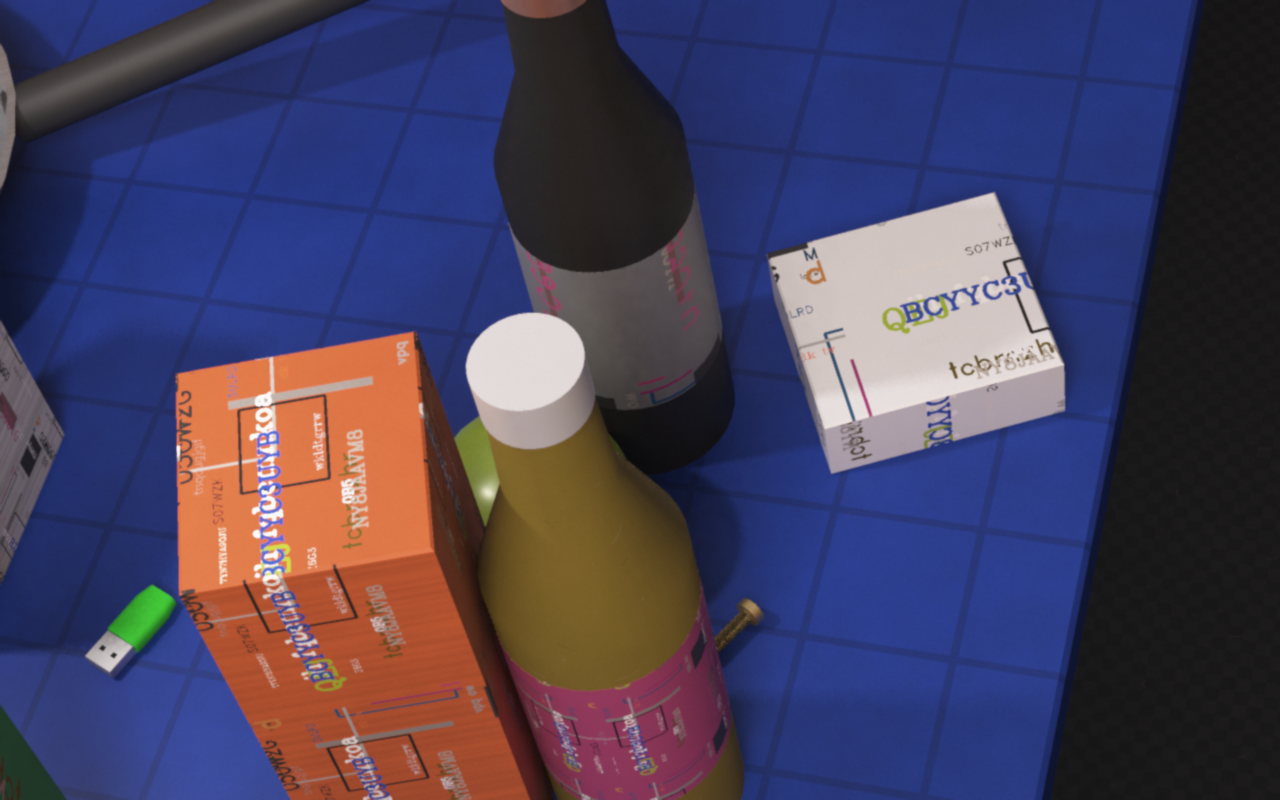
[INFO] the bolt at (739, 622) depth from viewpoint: 88.1 cm
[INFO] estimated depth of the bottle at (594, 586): 71.9 cm
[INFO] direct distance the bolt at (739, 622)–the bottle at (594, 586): 17.0 cm
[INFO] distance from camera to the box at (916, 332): 91.0 cm
